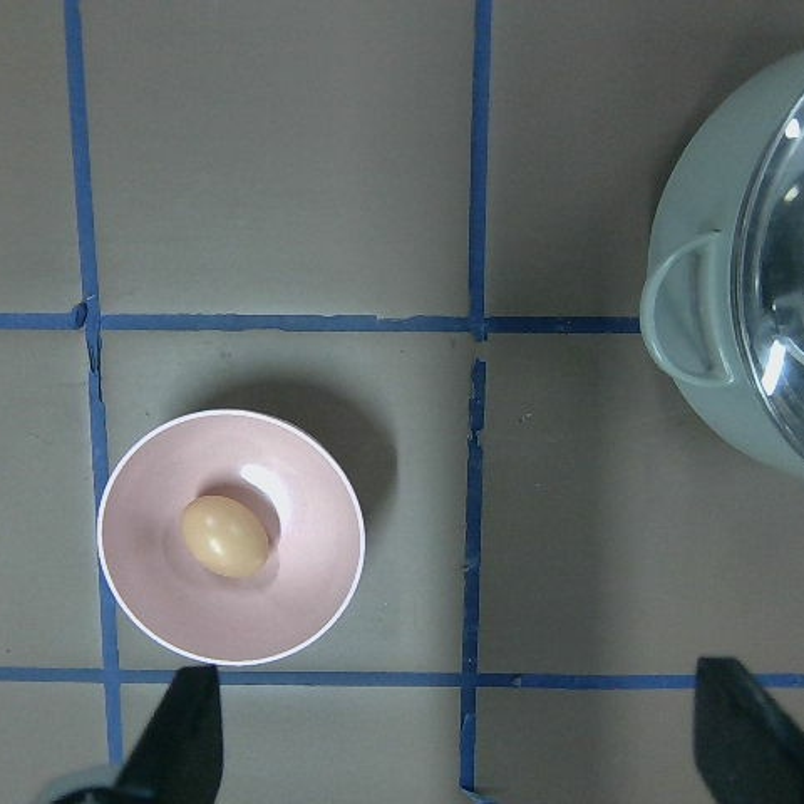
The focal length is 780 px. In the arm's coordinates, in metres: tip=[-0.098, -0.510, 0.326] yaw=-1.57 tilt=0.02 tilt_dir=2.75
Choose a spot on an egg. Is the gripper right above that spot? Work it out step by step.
Egg: at (225, 535)
Spot straight below the gripper: (418, 428)
Offset right in the image ≈ -0.121 m
Offset up in the image ≈ -0.060 m
Image right, in the arm's axes = (cos(yaw), sin(yaw)) = (cos(-1.57), sin(-1.57)) = (0.001, -1.000)
Image up, in the arm's axes = (-sin(yaw), cos(yaw)) = (1.000, 0.001)
Move = offset right × image right + offset up × image up = -0.121 × (0.001, -1.000) + (-0.060) × (1.000, 0.001) = (-0.060, 0.121) m
New position = tip + move = (-0.098, -0.510) + (-0.060, 0.121) = (-0.158, -0.389) m
Length of the move = √((-0.060)² + 0.121²) = 0.135 m
Lined up (within 0.02 m)? 0.135 ≥ 0.02, so no
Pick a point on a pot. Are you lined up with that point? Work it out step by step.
Pot: at (783, 297)
Spot straight below the gripper: (418, 428)
Offset right in the image ≈ 0.202 m
Offset up in the image ≈ 0.077 m
Image right, in the arm's axes = (cos(yaw), sin(yaw)) = (cos(-1.57), sin(-1.57)) = (0.001, -1.000)
Image up, in the arm's axes = (-sin(yaw), cos(yaw)) = (1.000, 0.001)
Move = offset right × image right + offset up × image up = 0.202 × (0.001, -1.000) + 0.077 × (1.000, 0.001) = (0.077, -0.202) m
New position = tip + move = (-0.098, -0.510) + (0.077, -0.202) = (-0.021, -0.712) m
Length of the move = √(0.077² + (-0.202)²) = 0.216 m
Lined up (within 0.02 m)? 0.216 ≥ 0.02, so no
